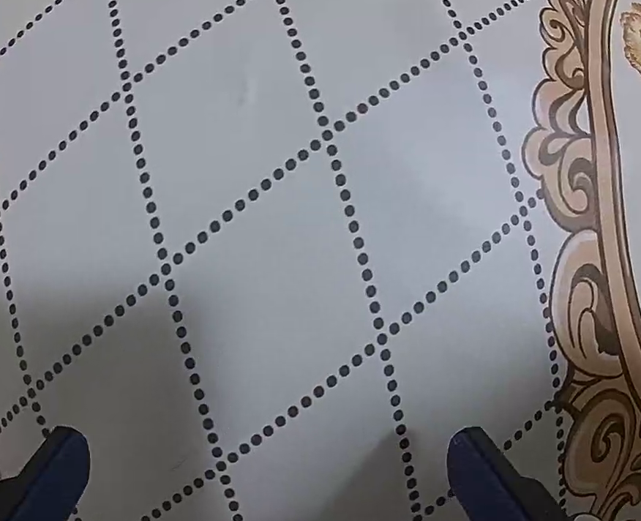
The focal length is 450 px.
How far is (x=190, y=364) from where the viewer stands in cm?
12.7

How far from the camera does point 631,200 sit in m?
0.14

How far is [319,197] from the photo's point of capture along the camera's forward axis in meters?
0.13

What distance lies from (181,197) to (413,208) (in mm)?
70

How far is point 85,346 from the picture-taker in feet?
0.41

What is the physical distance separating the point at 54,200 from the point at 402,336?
119 mm

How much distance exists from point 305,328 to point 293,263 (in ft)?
0.06

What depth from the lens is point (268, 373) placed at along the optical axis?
0.422 ft

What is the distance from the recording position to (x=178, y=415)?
0.13m

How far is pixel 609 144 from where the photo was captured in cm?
14.1

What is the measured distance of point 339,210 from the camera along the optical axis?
0.13m

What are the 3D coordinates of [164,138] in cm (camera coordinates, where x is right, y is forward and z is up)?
(-4.8, 13.1, 3.9)

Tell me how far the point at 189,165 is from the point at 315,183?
3.9cm

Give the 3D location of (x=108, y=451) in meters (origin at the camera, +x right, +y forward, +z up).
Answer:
(-0.067, 0.123, -0.061)

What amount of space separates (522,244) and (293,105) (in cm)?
8.5

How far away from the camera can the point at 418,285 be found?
5.25 inches

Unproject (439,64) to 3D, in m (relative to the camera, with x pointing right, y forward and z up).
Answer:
(0.041, 0.138, 0.067)
